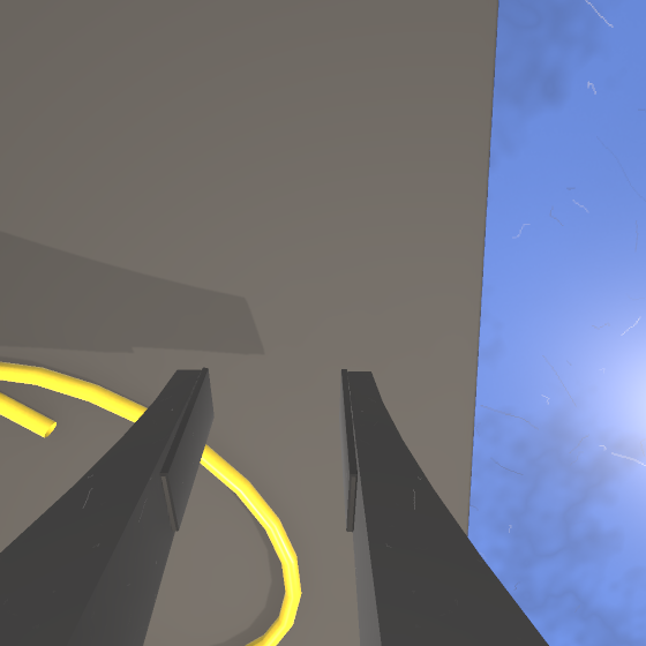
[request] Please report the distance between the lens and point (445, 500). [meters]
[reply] 0.15 meters.
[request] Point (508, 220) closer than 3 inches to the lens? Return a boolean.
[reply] false
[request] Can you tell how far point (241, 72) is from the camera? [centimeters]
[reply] Roughly 13 centimeters.
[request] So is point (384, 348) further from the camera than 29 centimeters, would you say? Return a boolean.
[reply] false
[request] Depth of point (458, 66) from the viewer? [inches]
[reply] It's 5 inches away.
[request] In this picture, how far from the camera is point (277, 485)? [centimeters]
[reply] Its depth is about 15 centimeters.
